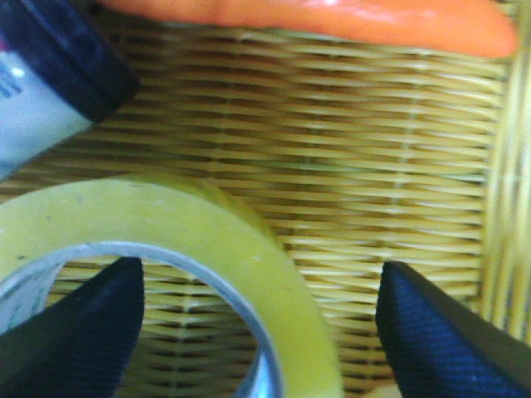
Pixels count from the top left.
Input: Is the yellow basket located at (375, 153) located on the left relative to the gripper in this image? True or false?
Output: false
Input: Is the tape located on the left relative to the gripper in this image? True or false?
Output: true
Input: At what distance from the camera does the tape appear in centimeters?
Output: 9.9 cm
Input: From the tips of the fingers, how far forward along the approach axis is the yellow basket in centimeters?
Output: 5.2 cm
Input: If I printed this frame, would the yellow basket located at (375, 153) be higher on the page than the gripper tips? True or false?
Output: true
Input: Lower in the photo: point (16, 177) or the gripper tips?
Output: the gripper tips
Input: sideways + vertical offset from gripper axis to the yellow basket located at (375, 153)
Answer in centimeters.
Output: 3.9 cm right and 2.9 cm up
